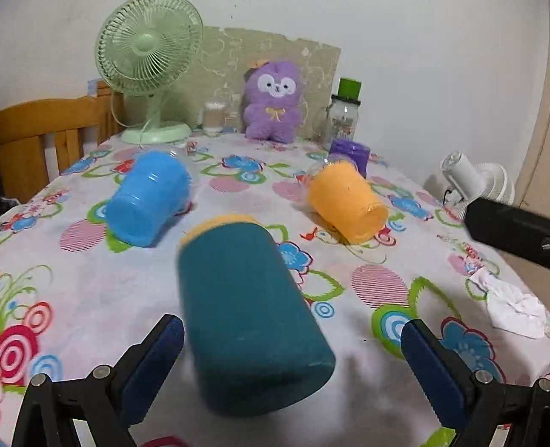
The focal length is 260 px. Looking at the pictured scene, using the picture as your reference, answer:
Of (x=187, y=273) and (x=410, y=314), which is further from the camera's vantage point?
(x=410, y=314)

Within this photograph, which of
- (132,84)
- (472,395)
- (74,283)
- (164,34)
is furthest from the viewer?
(132,84)

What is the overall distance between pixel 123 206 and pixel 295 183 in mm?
253

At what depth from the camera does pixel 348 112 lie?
548mm

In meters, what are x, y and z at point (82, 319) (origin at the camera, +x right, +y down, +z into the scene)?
(-0.133, 0.062, 0.134)

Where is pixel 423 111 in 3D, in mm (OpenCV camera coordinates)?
(480, -379, 708)

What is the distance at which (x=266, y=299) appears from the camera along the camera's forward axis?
109 millimetres

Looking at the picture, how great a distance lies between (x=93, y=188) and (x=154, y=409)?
305mm

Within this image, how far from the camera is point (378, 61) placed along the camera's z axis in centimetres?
61.1

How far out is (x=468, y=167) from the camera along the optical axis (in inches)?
25.05

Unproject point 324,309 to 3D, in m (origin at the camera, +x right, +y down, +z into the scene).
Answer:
(0.035, 0.062, 0.180)

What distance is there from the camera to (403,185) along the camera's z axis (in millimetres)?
487

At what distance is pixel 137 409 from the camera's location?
0.196ft

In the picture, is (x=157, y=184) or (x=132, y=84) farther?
(x=132, y=84)

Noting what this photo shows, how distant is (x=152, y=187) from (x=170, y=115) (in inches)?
20.28

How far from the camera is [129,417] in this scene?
54 millimetres

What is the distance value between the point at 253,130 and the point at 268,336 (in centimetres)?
55.3

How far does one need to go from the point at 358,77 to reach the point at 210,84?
40.3 cm

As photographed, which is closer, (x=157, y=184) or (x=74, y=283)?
(x=74, y=283)

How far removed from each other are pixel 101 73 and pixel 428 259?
621 mm

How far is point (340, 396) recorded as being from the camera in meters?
0.121

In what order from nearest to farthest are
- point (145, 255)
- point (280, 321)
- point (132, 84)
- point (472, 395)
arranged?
point (472, 395), point (280, 321), point (145, 255), point (132, 84)

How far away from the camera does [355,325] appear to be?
0.169 meters
